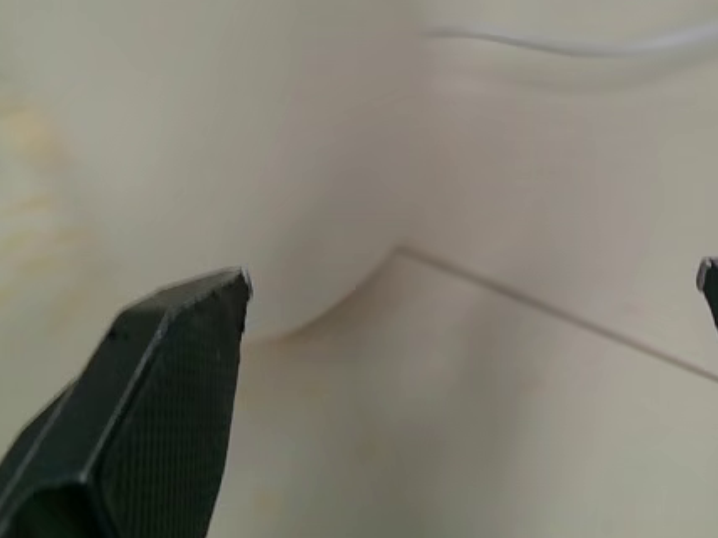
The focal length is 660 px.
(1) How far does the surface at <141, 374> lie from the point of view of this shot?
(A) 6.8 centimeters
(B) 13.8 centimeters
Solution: (A) 6.8 centimeters
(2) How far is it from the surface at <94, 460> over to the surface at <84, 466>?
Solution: 0.1 centimeters
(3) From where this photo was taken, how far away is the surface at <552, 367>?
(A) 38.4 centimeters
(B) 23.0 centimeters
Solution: (B) 23.0 centimeters
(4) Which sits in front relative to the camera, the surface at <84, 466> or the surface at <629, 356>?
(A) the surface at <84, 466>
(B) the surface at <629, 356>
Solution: (A) the surface at <84, 466>
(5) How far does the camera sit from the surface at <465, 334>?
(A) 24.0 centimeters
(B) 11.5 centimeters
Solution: (A) 24.0 centimeters
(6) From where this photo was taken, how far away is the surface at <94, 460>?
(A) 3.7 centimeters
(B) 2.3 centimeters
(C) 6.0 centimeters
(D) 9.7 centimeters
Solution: (C) 6.0 centimeters
